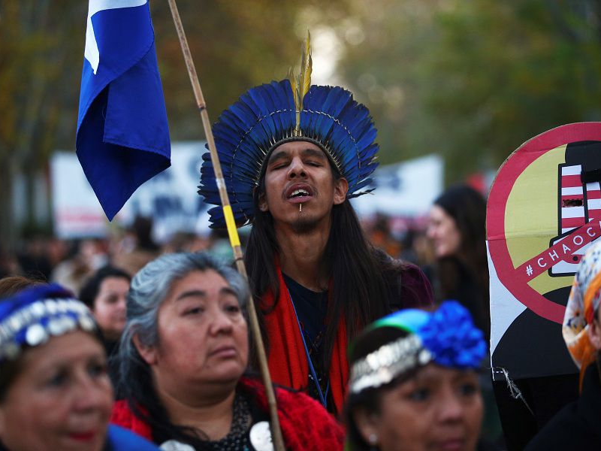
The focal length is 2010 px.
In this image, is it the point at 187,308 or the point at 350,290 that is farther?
the point at 350,290

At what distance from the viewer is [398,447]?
5.70 m

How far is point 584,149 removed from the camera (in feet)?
25.9

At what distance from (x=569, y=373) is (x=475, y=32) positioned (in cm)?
3734

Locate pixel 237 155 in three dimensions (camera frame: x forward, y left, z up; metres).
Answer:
(9.32, 0.29, 0.33)

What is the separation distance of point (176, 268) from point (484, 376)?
700 cm

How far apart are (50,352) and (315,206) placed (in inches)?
139

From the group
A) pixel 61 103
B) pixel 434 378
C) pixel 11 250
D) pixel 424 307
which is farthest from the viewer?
pixel 61 103

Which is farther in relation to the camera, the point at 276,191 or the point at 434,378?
the point at 276,191

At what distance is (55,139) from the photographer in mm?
56372

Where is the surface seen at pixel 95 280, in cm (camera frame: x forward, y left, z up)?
(1335, 137, -37)

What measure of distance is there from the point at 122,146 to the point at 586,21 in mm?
18542

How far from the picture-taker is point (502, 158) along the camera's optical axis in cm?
5156

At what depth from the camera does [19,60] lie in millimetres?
34248

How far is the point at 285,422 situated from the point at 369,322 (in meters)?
1.42

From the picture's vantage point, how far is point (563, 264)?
25.6ft

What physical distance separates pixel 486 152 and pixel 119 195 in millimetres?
47872

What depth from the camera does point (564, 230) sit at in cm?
783

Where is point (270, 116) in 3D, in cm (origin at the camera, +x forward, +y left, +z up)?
(927, 14, 51)

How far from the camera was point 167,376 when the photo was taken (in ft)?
22.0

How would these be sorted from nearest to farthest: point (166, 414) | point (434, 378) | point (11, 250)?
point (434, 378), point (166, 414), point (11, 250)

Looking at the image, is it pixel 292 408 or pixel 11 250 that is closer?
pixel 292 408

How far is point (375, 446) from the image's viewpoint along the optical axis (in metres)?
5.84
